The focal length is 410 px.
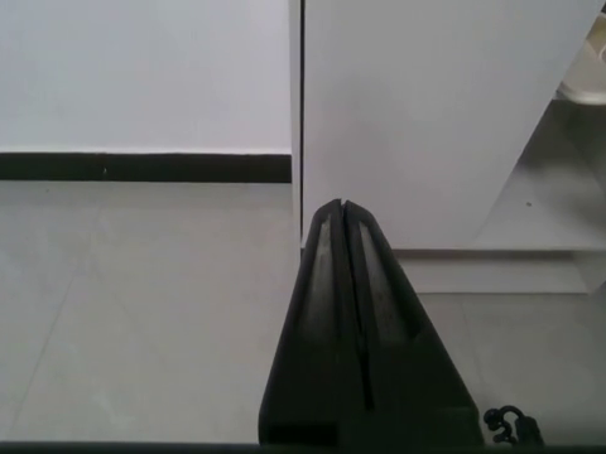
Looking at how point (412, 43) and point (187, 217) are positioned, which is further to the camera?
point (187, 217)

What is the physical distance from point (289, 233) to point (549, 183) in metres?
0.38

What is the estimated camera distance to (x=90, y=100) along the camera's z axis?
0.60 metres

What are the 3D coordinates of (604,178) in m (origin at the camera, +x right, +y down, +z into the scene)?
(0.401, -0.065, 0.535)

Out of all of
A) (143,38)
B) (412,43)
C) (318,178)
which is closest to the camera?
(412,43)

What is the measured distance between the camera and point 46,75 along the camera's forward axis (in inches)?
22.47

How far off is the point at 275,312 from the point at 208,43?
0.37 metres

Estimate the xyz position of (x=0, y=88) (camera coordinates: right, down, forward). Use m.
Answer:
(-0.435, -0.199, 0.587)

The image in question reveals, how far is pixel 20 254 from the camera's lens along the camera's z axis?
0.62 metres

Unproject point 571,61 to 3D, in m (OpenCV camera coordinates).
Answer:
(0.208, -0.129, 0.313)

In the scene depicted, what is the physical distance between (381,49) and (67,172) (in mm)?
590

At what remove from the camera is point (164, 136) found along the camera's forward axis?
2.120ft

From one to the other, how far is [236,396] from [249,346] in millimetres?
66

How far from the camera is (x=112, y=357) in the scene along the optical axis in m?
0.53

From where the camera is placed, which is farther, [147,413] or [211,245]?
[211,245]

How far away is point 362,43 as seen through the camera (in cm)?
30.5

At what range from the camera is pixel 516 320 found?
22.67 inches

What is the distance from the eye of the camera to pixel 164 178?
0.69 meters

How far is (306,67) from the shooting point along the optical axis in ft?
1.04

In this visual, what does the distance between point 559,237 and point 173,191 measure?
578 mm

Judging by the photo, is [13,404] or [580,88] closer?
[580,88]

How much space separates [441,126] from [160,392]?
0.44 m

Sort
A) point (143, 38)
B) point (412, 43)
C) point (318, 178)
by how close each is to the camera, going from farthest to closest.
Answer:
point (143, 38)
point (318, 178)
point (412, 43)
